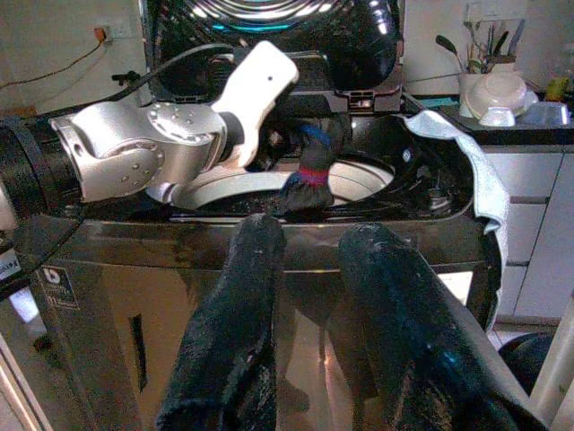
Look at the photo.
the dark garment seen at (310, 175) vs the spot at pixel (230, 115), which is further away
The dark garment seen at (310, 175).
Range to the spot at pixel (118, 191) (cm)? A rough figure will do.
26 cm.
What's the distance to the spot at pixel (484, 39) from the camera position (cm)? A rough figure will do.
125 cm.
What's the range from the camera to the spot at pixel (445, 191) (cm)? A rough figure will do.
40 cm.
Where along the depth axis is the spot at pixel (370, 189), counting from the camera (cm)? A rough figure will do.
70 cm.
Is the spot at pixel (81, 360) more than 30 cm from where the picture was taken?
Yes.
